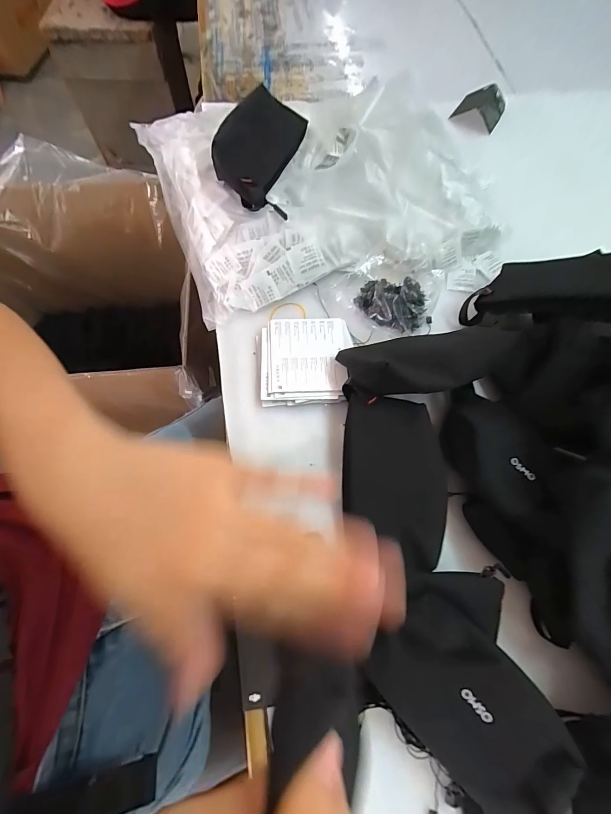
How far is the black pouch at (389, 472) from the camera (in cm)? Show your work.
Edge pixels: (406, 401), (406, 572)
True size ≈ 17.9 cm
Apparent size = 572 - 401 = 171 px
Focal length ≈ 350 px
Depth = focal length * true size / apparent size = 350 * 17.9 / 171 = 36.6 cm
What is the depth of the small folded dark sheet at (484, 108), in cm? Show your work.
Edge pixels: (449, 119), (504, 97)
True size ≈ 11.0 cm
Apparent size = sqrt((504 - 449)^2 + (119 - 97)^2) = 59 px
Depth = focal length * true size / apparent size = 350 * 11.0 / 59 = 65.3 cm
